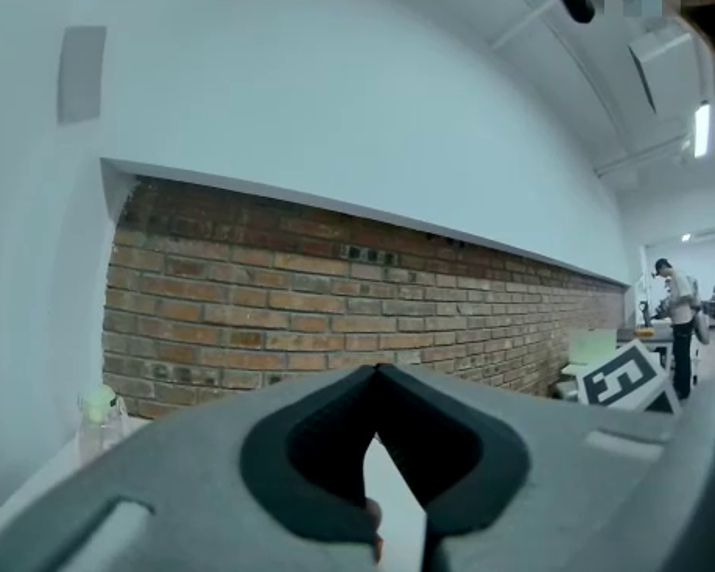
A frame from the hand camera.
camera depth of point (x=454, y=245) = 96.7 cm
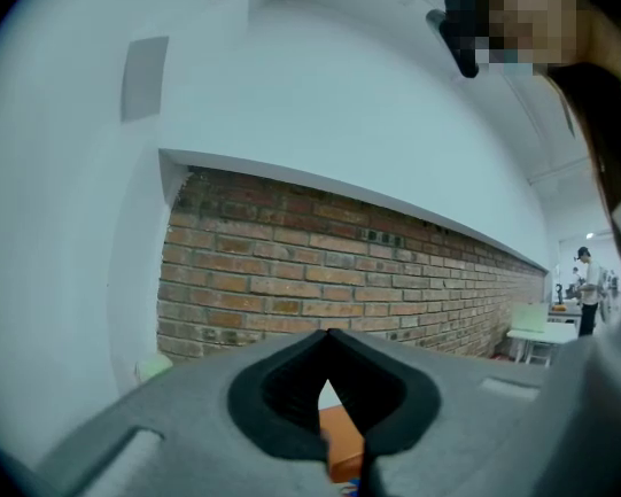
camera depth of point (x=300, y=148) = 47.5 cm
